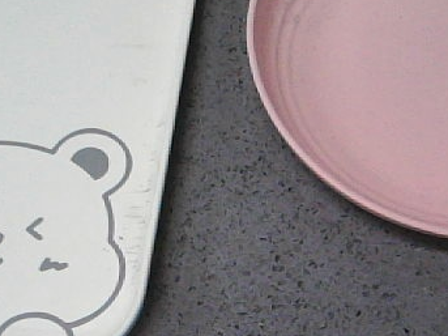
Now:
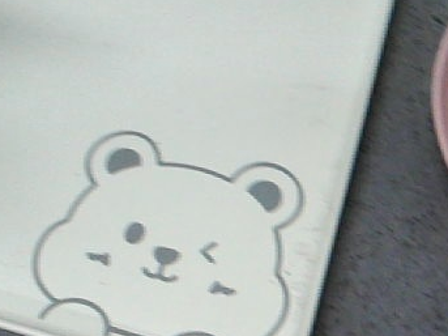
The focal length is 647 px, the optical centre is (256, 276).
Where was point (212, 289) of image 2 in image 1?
[42, 267]
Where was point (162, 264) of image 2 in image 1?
out of view
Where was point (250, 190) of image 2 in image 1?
[74, 159]
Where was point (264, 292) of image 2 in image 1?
[97, 260]
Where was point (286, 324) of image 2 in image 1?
[124, 290]
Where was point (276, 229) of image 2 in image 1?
[105, 195]
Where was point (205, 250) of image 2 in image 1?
[31, 227]
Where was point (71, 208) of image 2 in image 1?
out of view
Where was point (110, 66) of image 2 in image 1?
out of view
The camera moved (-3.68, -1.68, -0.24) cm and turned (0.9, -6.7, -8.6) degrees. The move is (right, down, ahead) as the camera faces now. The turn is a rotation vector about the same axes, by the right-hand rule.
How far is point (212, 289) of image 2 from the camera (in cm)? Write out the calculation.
Same point in image 1: (42, 267)
Lens distortion: small
Corrected for the turn = (42, 267) rotated by (-0.9, 6.7, 8.6) degrees = (126, 252)
Disparity in x = 126 - 212 = -86 px
Pixels from centre = 126 - 256 = -130 px
Depth = (focal length * move right - pixels from centre * move ahead) / disparity = (647 * (-3.68) - (-130) * (-0.24)) / (-86) = (-2380.96 - 31.2) / (-86) = -2412.16 / (-86) = 28.0 cm
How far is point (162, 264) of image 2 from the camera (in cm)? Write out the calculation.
Same point in image 1: out of view, so can't triangulate
Depth: about 29.0 cm
